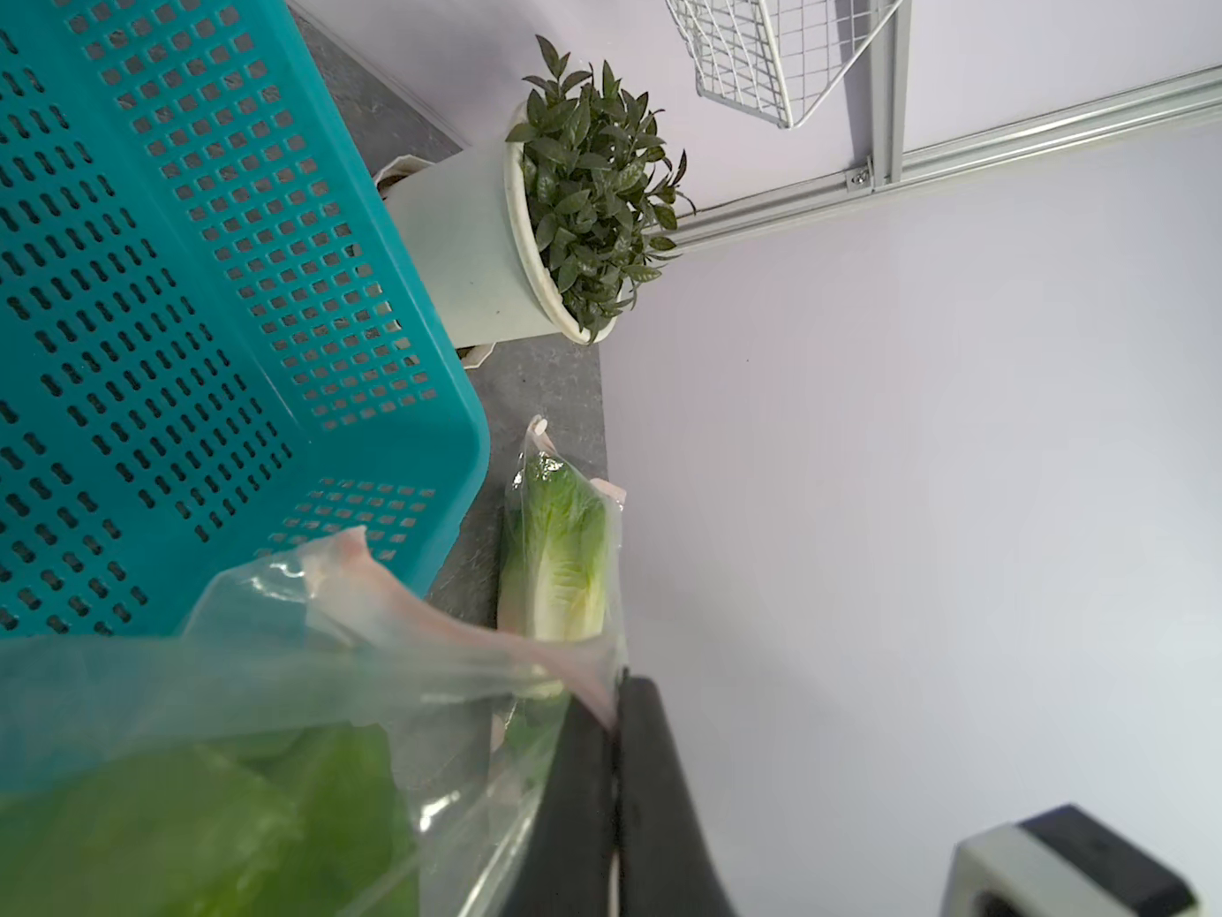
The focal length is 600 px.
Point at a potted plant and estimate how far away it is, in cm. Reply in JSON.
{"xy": [533, 223], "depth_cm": 38.8}
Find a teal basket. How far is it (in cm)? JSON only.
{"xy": [98, 359], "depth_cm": 27.3}
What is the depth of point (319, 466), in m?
0.36
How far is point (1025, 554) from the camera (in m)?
0.64
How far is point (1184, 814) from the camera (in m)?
0.56
